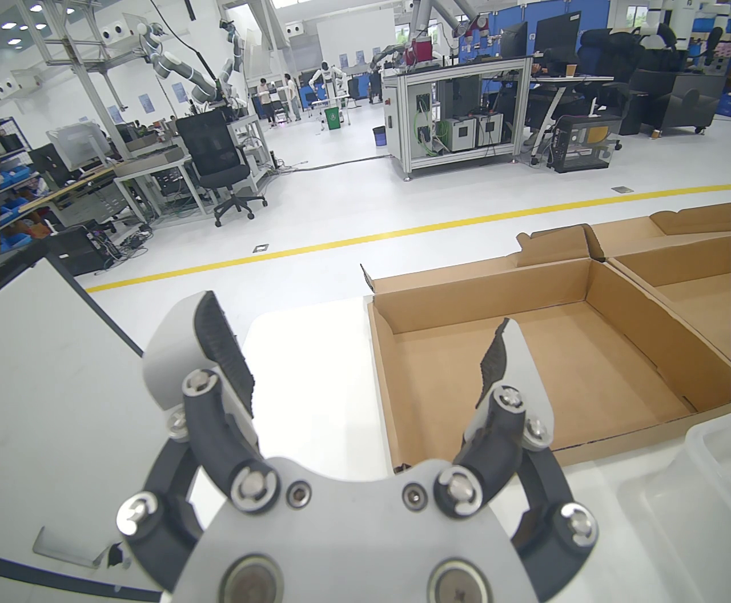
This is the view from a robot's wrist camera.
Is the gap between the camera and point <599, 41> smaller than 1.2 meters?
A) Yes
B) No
B)
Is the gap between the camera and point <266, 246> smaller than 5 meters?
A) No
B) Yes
B)
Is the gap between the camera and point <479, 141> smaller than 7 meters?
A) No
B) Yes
B)
